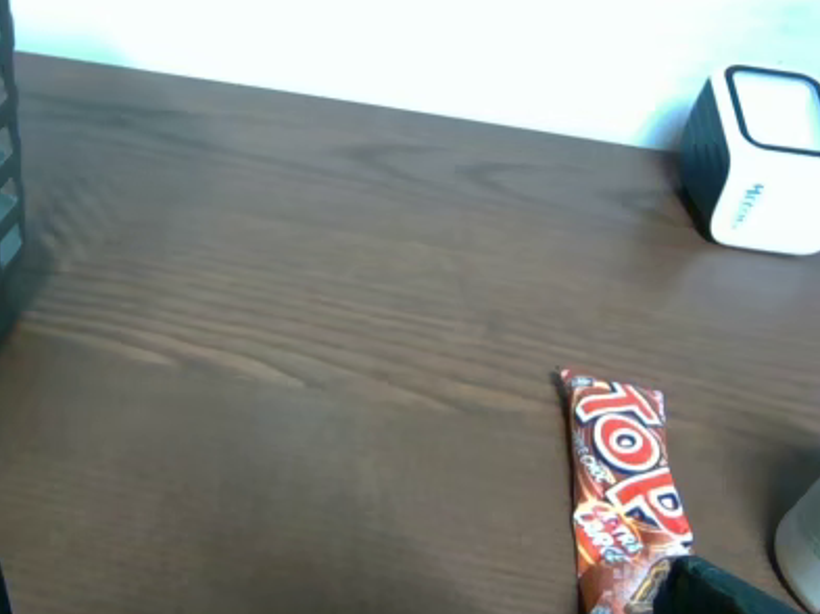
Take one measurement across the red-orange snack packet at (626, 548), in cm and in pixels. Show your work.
True span ≈ 4.2 cm
Opposite edges: (579, 552), (690, 543)
Apparent span = sqrt((690 - 579)^2 + (552 - 543)^2) = 111 px
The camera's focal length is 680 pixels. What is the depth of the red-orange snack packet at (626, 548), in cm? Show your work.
Distance from the camera = focal length * true span / apparent span = 680 * 4.2 / 111 = 25.7 cm
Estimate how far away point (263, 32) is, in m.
0.556
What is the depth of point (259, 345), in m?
0.342
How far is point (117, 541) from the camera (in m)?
0.255
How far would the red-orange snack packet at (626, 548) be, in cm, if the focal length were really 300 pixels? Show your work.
Distance from the camera = focal length * true span / apparent span = 300 * 4.2 / 111 = 11.4 cm
